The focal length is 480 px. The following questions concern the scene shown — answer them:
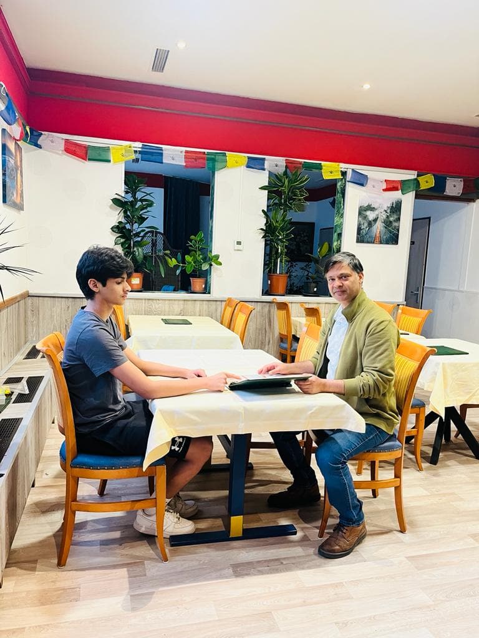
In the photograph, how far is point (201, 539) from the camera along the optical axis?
2295 millimetres

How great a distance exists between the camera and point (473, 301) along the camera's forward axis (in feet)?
21.1

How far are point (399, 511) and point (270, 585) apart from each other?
0.83m

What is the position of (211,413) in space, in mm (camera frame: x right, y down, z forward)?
(-112, 382, 1939)

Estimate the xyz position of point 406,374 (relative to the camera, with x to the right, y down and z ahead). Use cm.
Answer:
(87, 29, 250)

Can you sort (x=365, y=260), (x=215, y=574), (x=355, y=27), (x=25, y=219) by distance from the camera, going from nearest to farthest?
1. (x=215, y=574)
2. (x=355, y=27)
3. (x=25, y=219)
4. (x=365, y=260)

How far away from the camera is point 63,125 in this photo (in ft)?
16.0

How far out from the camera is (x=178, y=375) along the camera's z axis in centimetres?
234

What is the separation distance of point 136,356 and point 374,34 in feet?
10.4

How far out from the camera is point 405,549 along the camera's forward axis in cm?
233

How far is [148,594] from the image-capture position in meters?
1.94

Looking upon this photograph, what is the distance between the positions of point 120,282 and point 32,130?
3436 mm

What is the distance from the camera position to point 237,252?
18.0ft

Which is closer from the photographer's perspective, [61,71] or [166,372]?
[166,372]

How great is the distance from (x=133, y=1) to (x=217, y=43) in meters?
0.83

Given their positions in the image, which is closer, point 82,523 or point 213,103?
point 82,523

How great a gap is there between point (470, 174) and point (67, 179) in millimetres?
4937

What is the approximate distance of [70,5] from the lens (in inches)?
137

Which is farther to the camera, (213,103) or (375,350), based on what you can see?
(213,103)

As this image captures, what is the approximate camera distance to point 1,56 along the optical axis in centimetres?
372

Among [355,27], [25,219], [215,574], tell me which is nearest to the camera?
[215,574]

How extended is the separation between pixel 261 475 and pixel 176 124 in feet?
12.6

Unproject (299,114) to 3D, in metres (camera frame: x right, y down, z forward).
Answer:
(0.69, -2.34, 5.50)
